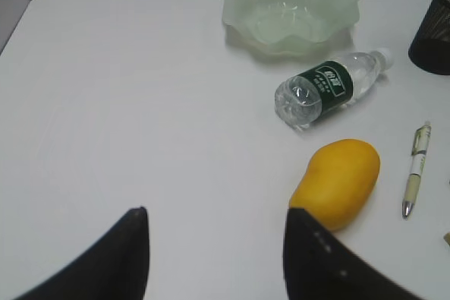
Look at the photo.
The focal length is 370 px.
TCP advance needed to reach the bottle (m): 0.325
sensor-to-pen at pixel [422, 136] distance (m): 0.436
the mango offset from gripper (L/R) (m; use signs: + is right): +0.112
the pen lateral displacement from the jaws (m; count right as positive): +0.244
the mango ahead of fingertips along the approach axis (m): 0.204
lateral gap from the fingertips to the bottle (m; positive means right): +0.140
